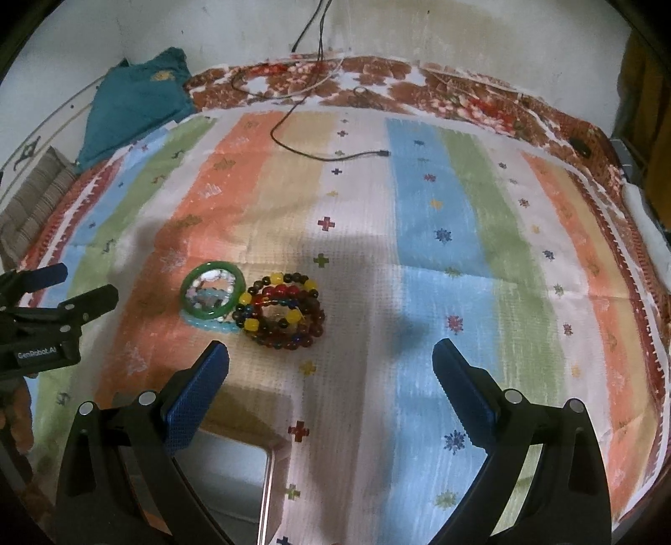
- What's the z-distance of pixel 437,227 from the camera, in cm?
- About 30.1 centimeters.
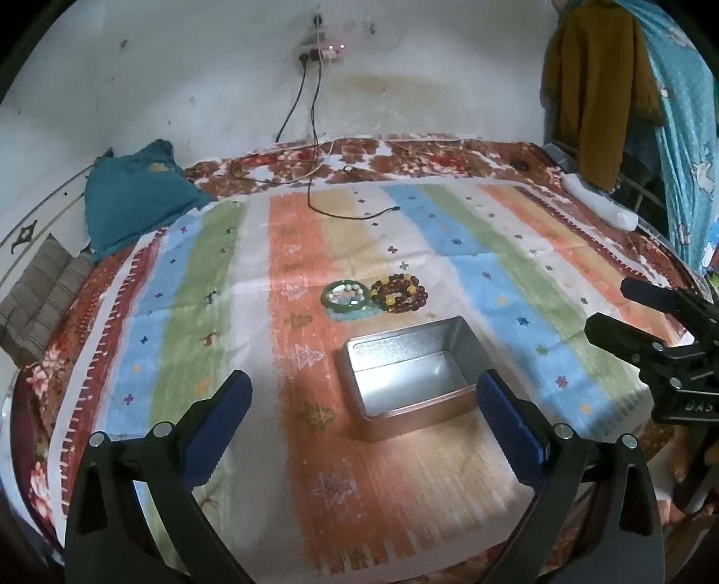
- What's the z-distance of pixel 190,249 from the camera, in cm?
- About 52.2 centimeters.
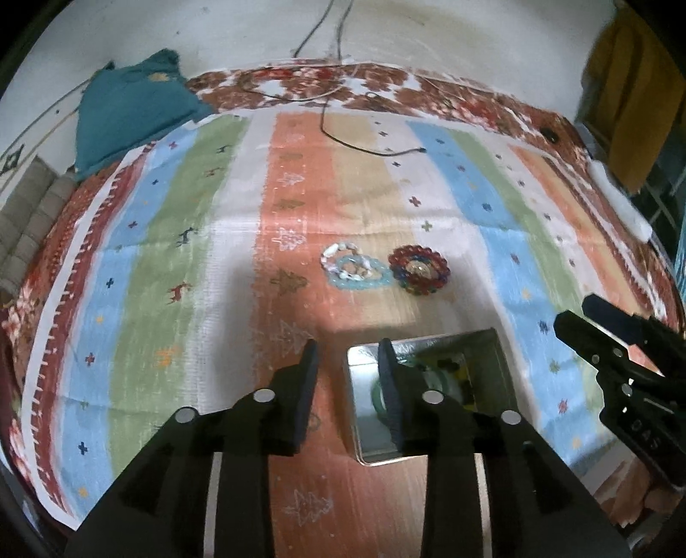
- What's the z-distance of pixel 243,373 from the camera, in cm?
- About 22.3 centimeters.
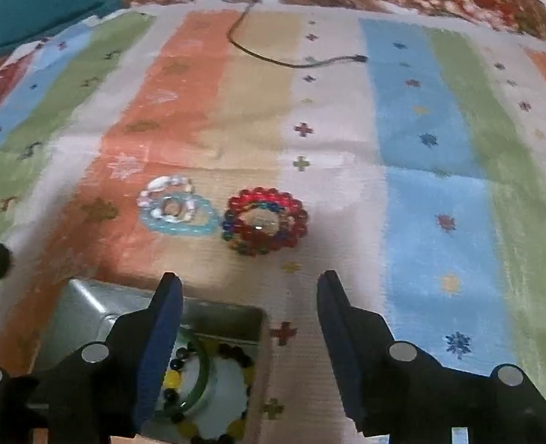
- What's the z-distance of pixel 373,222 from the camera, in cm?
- About 32.1 centimeters.
